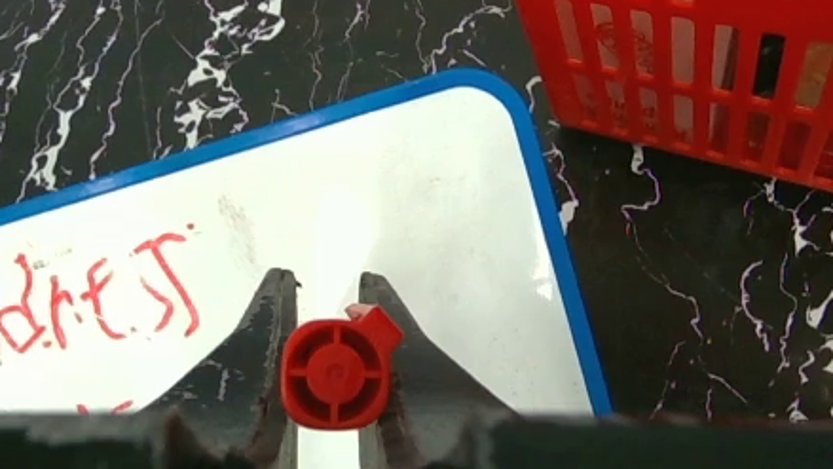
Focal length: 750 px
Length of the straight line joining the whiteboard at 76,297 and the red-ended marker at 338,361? 0.182 metres
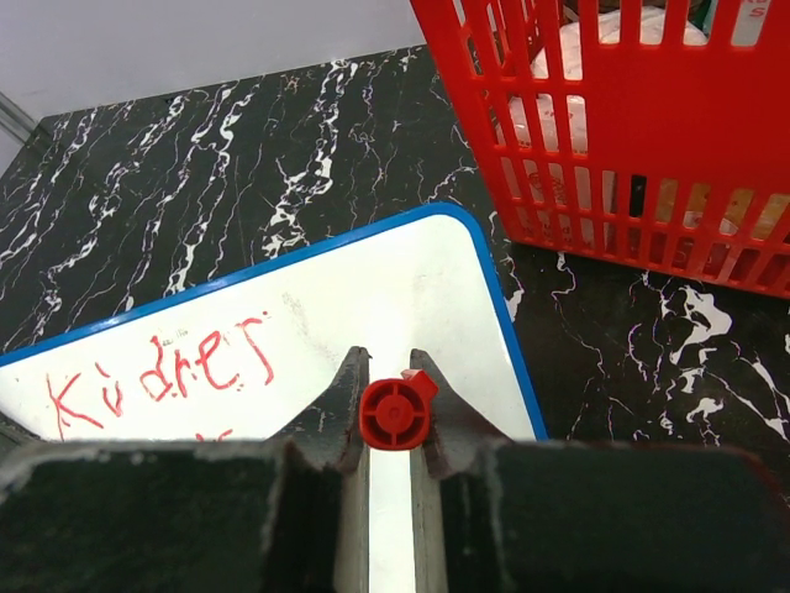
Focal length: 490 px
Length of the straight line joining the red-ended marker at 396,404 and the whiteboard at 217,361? 0.177 metres
